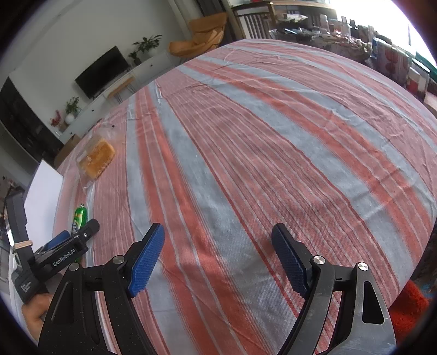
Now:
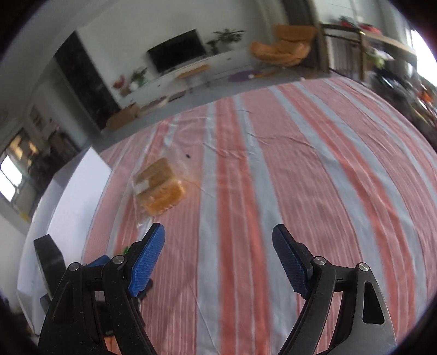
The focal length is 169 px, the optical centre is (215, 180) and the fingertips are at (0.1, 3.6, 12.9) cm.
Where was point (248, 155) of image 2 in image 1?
[157, 109]
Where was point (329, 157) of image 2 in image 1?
[220, 84]
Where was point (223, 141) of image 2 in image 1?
[140, 111]
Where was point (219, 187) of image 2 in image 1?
[138, 136]
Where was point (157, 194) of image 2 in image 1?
[92, 154]
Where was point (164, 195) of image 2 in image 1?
[98, 154]
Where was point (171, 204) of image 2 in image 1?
[105, 162]
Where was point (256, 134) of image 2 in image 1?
[164, 96]
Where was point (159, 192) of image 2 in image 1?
[94, 152]
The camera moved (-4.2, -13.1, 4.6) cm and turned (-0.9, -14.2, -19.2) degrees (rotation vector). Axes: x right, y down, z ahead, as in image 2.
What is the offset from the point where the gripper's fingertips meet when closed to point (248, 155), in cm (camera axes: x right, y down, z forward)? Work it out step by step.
Match in image 1: (157, 109)
Lens distortion: too large to triangulate
Depth by eye ~ 28.6 cm
Right of the camera ~ 5.6 cm
Down from the camera ~ -4.4 cm
Offset = (right, down, depth) - fingertips = (5.6, -4.4, 28.6) - (0.1, 3.6, 12.9) = (5.5, -8.0, 15.7) cm
Would the fingertips close on that exact spot? no
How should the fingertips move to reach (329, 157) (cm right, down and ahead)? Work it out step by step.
Match in image 1: (220, 84)
Lens distortion: too large to triangulate
Depth by eye ~ 22.3 cm
Right of the camera ~ 18.0 cm
Down from the camera ~ -3.6 cm
Offset = (right, down, depth) - fingertips = (18.0, -3.6, 22.3) - (0.1, 3.6, 12.9) = (17.9, -7.2, 9.4) cm
Would the fingertips close on that exact spot? no
